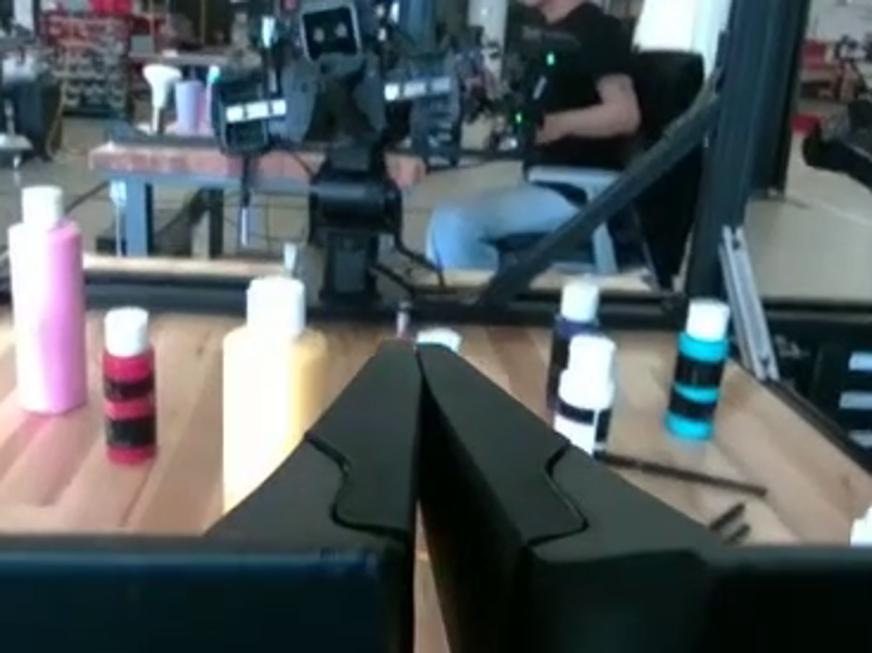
How far ahead, along the approach direction, is the yellow bottle at x=272, y=347 from the gripper fingers? Report lengths in m. Answer in JSON. Answer: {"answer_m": 0.226}
Give the straight-line distance between the white cap at x=276, y=290 and the tool tip. Report lengths in m. Answer in JSON. Answer: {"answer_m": 0.255}
Looking at the image, how far left or right of the fingertips is the yellow bottle at x=272, y=347? Report lengths in m. Answer in JSON. Use signs: + is left. Answer: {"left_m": 0.044}
